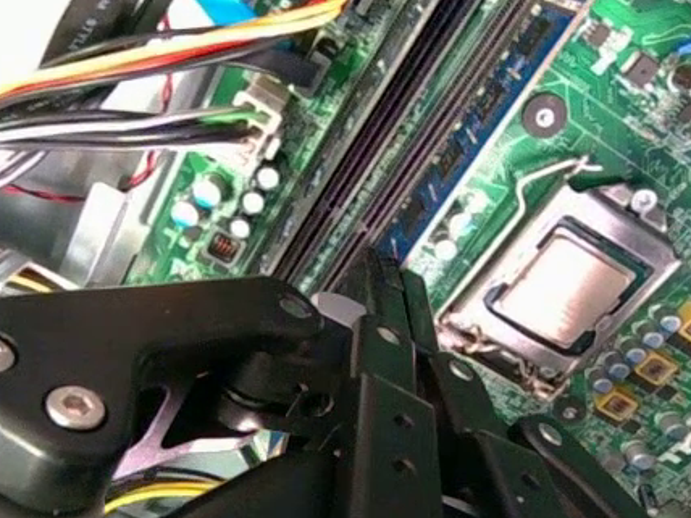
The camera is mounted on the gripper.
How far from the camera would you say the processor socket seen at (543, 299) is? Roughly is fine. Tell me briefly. Close to 20 cm.
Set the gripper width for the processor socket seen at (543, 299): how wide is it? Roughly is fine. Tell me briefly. Maybe 6 cm.
